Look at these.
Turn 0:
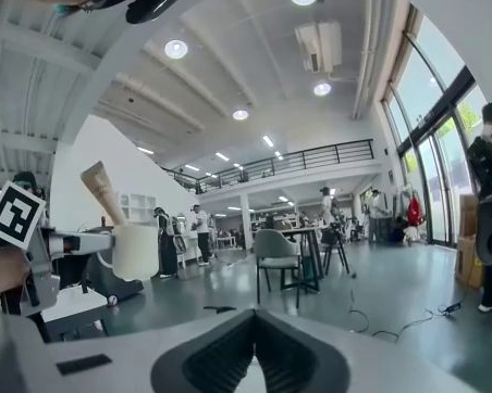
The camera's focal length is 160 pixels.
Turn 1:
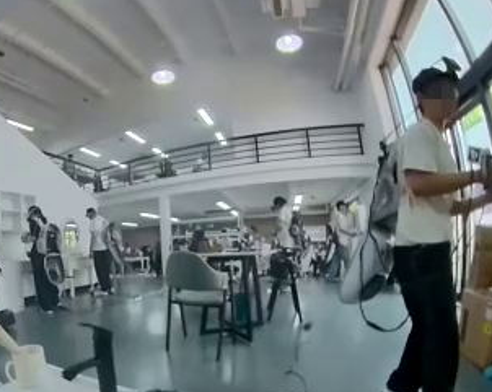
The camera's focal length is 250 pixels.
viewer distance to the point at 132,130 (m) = 8.04
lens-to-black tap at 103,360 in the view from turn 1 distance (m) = 0.32
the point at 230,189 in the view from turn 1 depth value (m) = 7.18
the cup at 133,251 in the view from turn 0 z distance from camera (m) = 0.24
